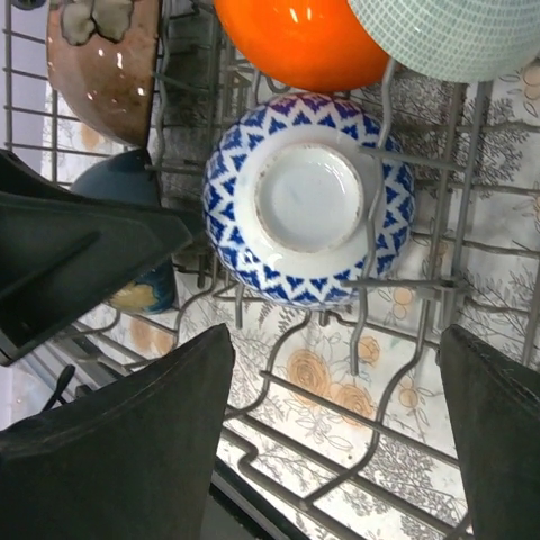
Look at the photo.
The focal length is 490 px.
**Camera-to-brown bowl at [99, 66] range?
[A] 11.8 in
[B] 22.3 in**
A

**In the direction the fingers point, how far is the dark teal bowl at [119, 180] ahead of the jaws?
[A] 3.8 in
[B] 6.6 in
[C] 11.5 in**
B

**Tell me whether the dark teal bowl at [119, 180] is left or right of the end effector.
[A] right
[B] left**
B

**what sideways move puts the gripper in line with the brown bowl at [99, 66]?
[A] 5.8 in left
[B] 5.8 in right**
A

